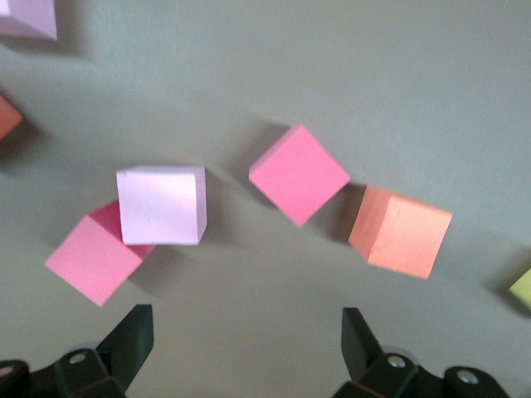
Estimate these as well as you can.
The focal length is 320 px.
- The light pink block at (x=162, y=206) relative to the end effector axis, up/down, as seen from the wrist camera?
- 0.051 metres up.
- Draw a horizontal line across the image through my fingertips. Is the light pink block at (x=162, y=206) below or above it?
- Above.
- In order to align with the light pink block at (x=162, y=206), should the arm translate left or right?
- Left.
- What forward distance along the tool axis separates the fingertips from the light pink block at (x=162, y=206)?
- 0.102 metres.
